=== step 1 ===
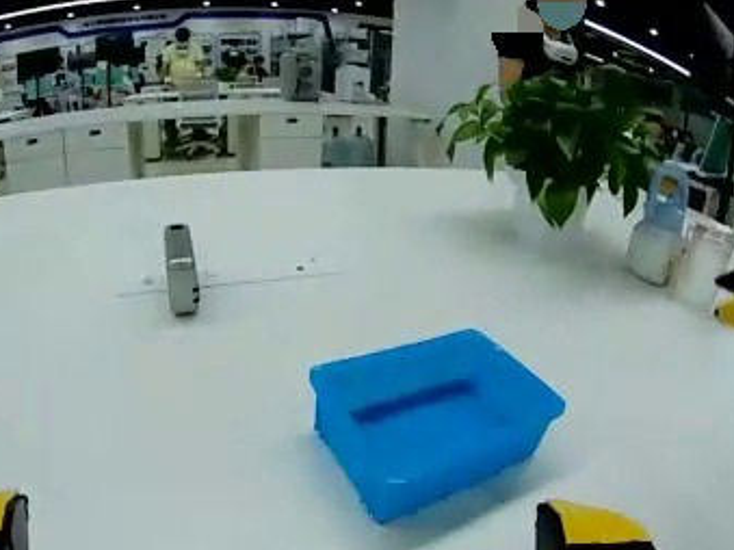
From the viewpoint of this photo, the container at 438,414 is 37 cm away.
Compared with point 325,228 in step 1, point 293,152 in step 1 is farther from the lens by 187 cm.
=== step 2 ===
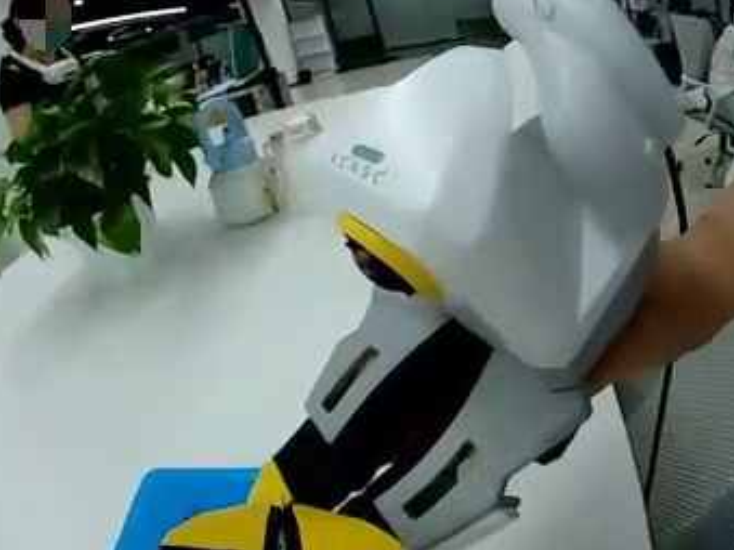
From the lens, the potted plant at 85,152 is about 46 cm away.
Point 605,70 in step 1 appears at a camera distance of 62 cm.
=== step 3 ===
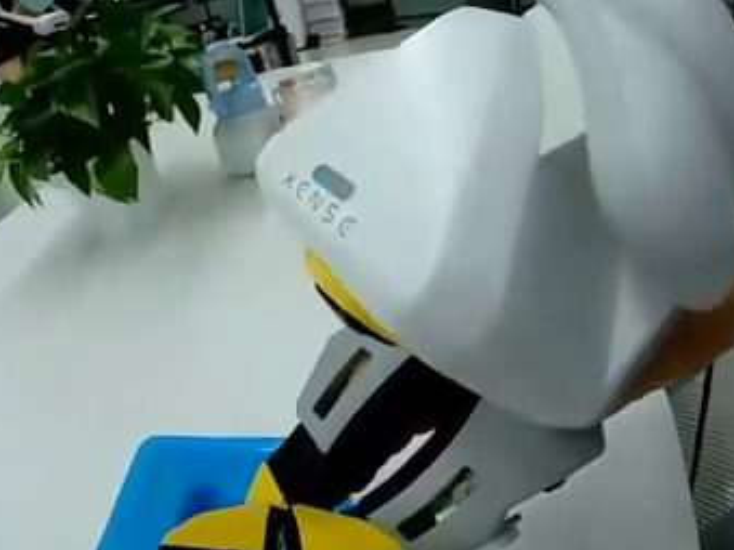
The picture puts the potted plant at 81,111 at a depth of 39 cm.
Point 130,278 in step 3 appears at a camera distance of 47 cm.
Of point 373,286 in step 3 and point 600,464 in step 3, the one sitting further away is point 600,464 in step 3.
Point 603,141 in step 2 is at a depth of 7 cm.
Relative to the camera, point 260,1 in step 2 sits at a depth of 471 cm.
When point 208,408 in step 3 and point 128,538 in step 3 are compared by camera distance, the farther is point 208,408 in step 3.
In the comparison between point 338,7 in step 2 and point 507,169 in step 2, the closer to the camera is point 507,169 in step 2.
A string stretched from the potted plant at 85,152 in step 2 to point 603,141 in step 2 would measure 56 cm.
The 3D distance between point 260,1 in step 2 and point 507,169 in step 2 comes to 583 cm.
